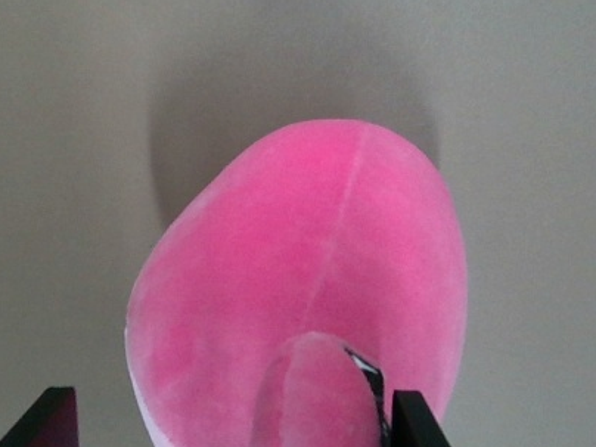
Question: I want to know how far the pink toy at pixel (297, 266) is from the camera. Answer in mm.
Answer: 174 mm

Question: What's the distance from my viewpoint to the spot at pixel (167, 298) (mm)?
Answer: 187 mm

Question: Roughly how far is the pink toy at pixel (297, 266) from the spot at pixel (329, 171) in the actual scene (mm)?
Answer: 38 mm

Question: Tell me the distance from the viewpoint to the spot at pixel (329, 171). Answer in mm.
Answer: 193 mm

